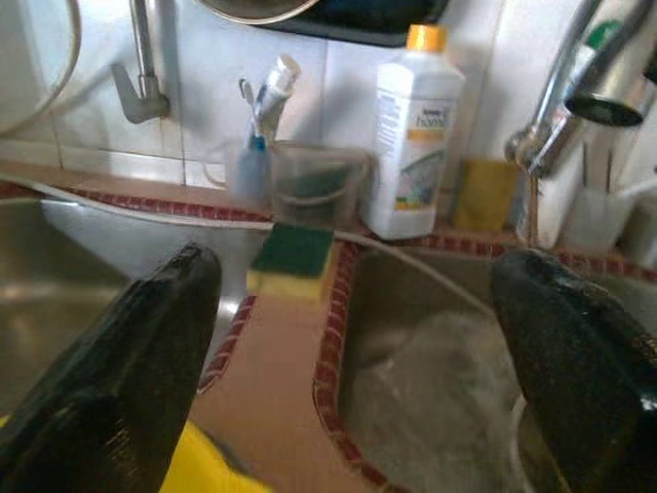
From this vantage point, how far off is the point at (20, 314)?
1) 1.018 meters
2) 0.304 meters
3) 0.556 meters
3
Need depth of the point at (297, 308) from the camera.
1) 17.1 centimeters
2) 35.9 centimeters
2
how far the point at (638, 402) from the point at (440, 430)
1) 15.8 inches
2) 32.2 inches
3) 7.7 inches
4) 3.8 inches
1
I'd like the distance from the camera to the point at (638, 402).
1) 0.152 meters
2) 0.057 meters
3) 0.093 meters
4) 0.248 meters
2
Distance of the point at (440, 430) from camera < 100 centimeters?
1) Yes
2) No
1
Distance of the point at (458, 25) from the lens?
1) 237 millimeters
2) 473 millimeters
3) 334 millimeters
2
